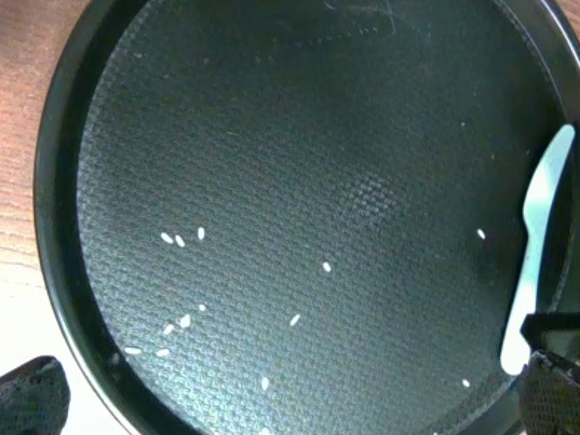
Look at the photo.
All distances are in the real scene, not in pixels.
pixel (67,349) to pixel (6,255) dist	5.4 cm
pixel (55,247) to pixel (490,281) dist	26.1 cm
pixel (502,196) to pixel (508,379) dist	12.4 cm
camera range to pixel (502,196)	32.0 cm
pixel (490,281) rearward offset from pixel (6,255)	8.9 cm
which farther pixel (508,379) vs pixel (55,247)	Pixel (508,379)
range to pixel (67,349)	23.8 cm
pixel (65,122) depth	22.8 cm
